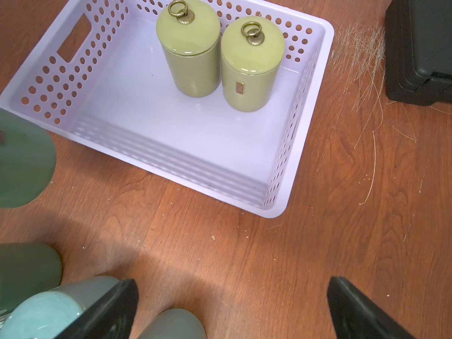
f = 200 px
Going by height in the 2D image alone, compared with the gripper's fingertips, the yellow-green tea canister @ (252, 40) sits higher.
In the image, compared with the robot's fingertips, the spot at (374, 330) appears lower.
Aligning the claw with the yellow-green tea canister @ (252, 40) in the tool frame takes 18 millimeters to the right and 115 millimeters up.
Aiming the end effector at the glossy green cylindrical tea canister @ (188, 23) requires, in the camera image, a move up.
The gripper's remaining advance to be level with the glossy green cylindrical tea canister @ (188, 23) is 228 millimeters.
